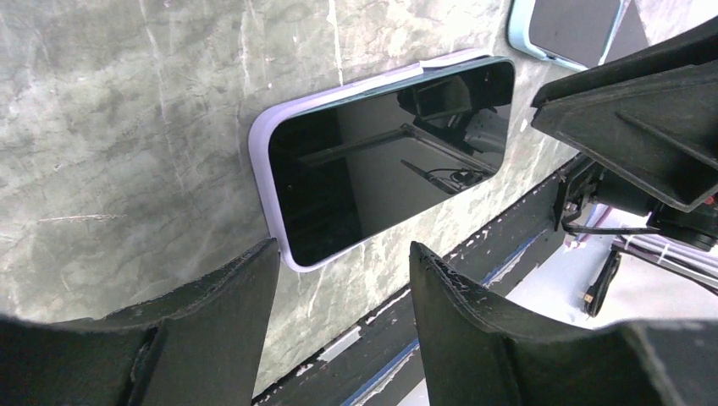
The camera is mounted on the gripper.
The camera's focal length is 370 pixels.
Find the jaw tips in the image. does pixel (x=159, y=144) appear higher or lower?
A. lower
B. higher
B
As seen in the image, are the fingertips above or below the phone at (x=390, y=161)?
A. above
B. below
B
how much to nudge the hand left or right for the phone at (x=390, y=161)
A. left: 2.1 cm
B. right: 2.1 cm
B
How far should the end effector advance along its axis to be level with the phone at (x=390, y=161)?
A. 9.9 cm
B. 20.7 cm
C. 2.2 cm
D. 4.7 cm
D
